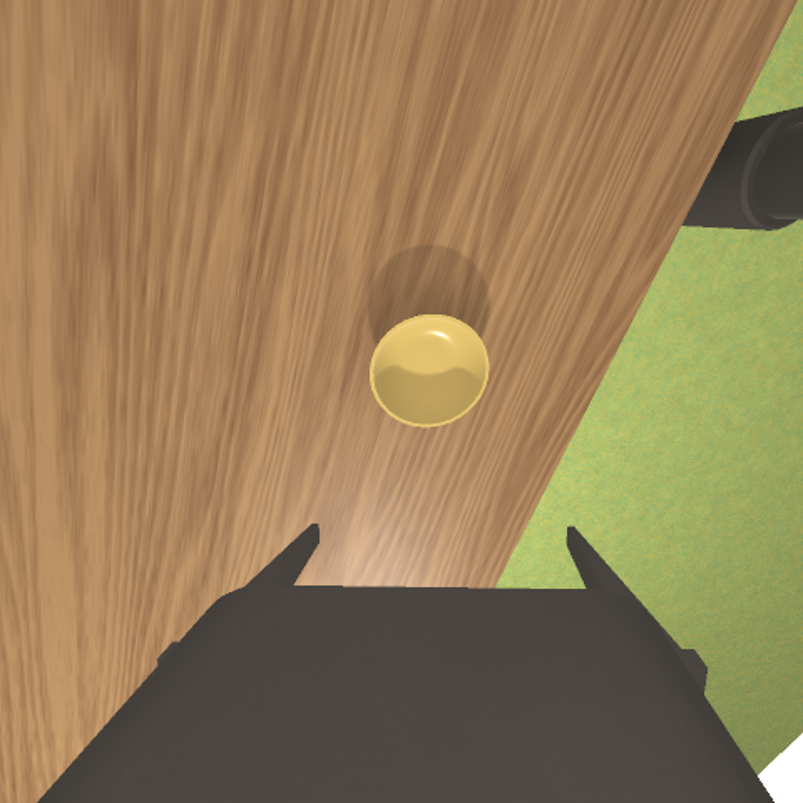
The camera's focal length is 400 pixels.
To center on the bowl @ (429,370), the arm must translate left.
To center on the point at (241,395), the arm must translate left.
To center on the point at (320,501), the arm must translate left.
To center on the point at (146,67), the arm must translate left.
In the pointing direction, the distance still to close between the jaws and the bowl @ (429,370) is 21.3 centimeters.
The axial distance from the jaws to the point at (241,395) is 18.5 centimeters.
